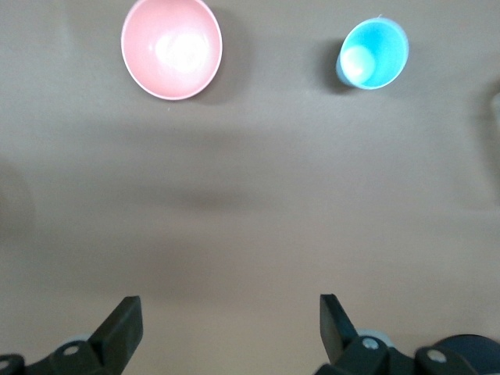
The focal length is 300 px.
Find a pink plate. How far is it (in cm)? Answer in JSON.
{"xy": [170, 37], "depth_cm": 43.1}
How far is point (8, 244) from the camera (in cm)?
53.4
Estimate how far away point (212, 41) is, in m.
0.422
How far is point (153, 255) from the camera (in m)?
0.521
